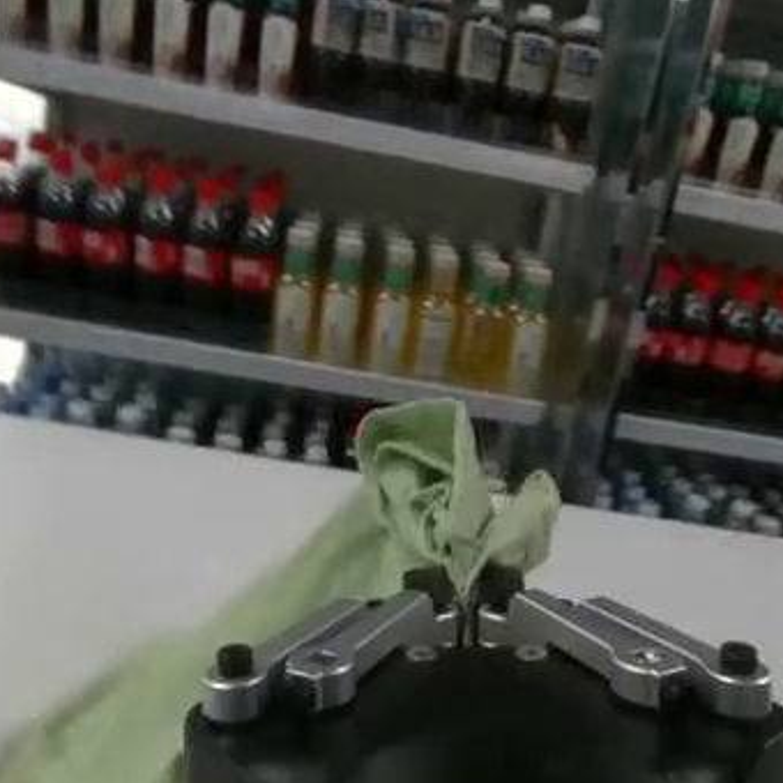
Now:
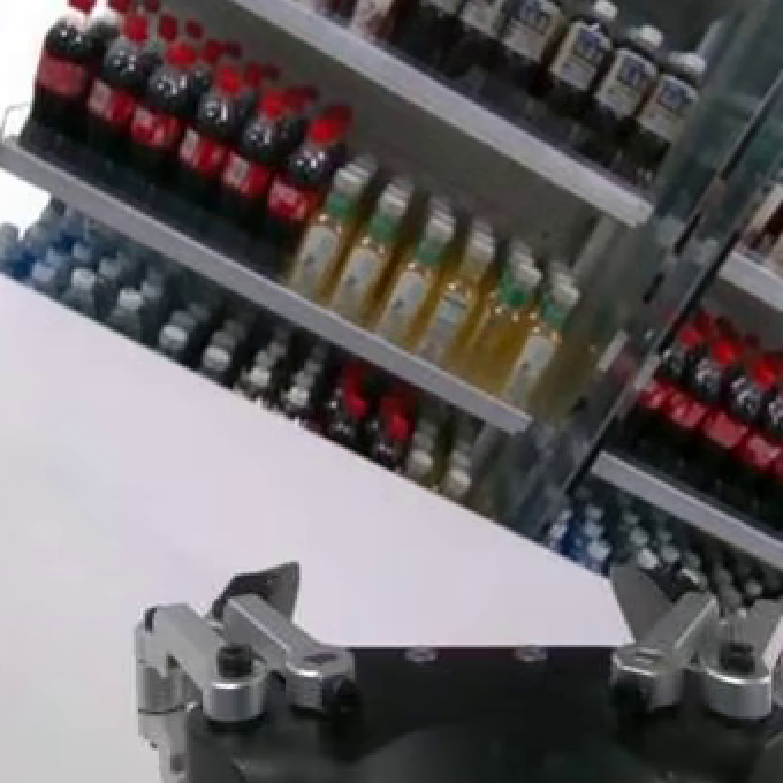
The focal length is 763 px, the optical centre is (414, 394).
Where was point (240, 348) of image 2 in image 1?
[247, 427]
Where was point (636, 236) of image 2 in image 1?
[586, 200]
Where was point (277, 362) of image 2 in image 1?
[287, 430]
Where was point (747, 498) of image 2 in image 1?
[771, 413]
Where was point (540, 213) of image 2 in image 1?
[488, 209]
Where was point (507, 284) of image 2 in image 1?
[480, 285]
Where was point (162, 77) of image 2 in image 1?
[98, 197]
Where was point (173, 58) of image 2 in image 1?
[104, 177]
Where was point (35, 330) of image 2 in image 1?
[59, 461]
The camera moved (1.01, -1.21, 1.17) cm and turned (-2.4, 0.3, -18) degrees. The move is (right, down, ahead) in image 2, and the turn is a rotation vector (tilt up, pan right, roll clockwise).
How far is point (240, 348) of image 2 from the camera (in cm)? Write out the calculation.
In image 1: (247, 427)
Lens distortion: small
Corrected for the turn = (247, 427) rotated by (2.4, -0.3, 18) degrees = (246, 342)
Disparity in x = 246 - 240 = 6 px, too small to triangulate
Estimated depth ≈ 126.8 cm
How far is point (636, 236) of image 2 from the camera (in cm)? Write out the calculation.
In image 1: (586, 200)
Lens distortion: small
Corrected for the turn = (586, 200) rotated by (2.4, -0.3, 18) degrees = (641, 229)
Disparity in y = 229 - 236 = -7 px, too small to triangulate
Estimated depth ≈ 110.6 cm
